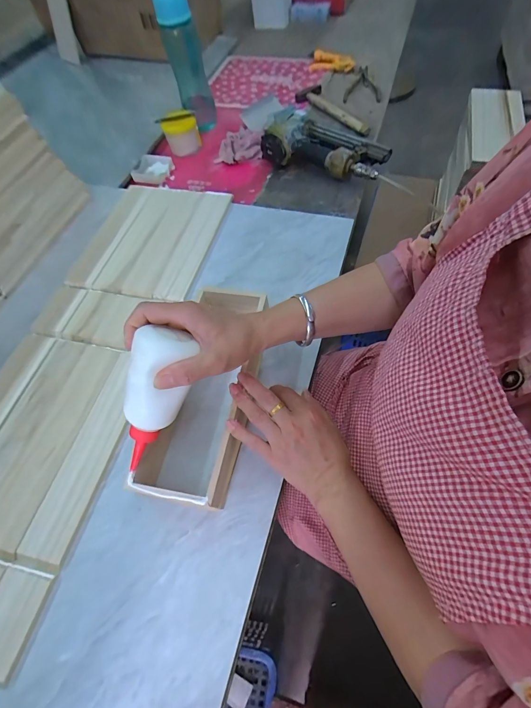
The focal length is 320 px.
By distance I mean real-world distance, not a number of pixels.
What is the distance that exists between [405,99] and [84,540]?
9.106 feet

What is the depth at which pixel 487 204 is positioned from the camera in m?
0.216

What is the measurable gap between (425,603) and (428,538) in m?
0.104

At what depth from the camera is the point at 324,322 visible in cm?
35.0

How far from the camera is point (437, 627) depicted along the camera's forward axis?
224 mm

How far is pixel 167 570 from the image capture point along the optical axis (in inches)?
13.84

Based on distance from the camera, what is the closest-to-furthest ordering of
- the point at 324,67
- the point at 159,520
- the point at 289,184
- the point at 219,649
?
the point at 219,649 → the point at 159,520 → the point at 289,184 → the point at 324,67

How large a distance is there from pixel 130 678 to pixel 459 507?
14.30 inches

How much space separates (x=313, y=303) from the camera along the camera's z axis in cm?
35.9

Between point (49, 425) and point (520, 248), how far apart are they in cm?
54.3

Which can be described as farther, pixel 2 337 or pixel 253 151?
pixel 253 151

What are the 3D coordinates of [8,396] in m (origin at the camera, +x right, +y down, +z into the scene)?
(-0.376, 0.064, 0.494)

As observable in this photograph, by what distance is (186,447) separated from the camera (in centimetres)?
41.1

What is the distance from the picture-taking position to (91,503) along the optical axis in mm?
396

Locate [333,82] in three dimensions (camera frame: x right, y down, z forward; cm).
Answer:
(19.0, -74.6, 89.0)

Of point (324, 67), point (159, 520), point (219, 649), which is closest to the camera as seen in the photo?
point (219, 649)

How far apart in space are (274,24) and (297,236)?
0.988 metres

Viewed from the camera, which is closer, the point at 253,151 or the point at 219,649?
the point at 219,649

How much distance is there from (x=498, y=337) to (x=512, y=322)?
0.012 meters

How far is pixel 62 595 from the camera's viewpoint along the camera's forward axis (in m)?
0.350

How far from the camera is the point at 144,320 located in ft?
1.044

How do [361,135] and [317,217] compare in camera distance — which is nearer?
[317,217]

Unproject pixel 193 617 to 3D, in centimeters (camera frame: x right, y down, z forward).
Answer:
(-7.4, 27.4, 32.8)
